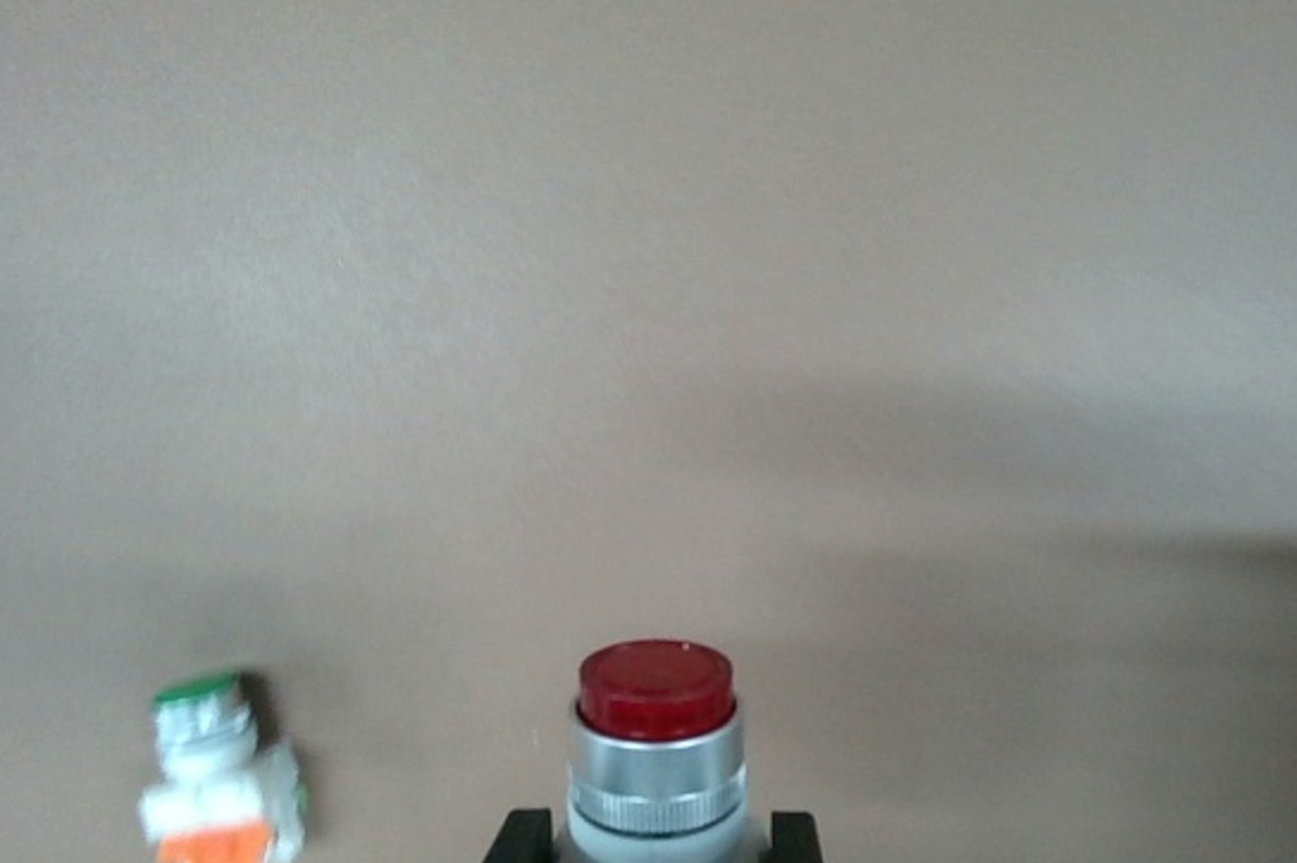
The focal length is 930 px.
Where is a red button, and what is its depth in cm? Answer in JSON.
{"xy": [647, 690], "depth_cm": 13.4}
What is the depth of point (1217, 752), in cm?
32.8
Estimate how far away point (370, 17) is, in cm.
26.9
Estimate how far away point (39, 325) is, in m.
0.282
